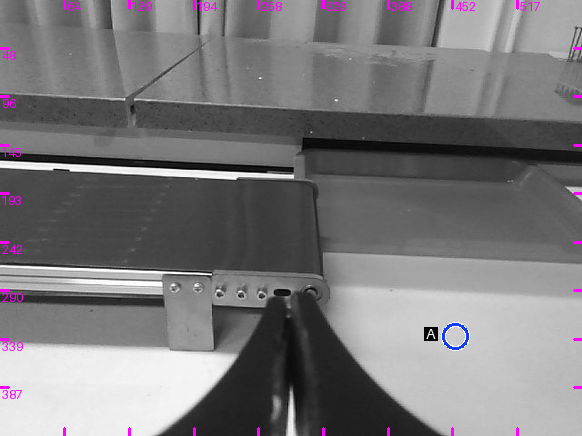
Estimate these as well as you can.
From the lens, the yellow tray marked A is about 13.9 in away.
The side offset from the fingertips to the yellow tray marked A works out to 5.0 in to the right.
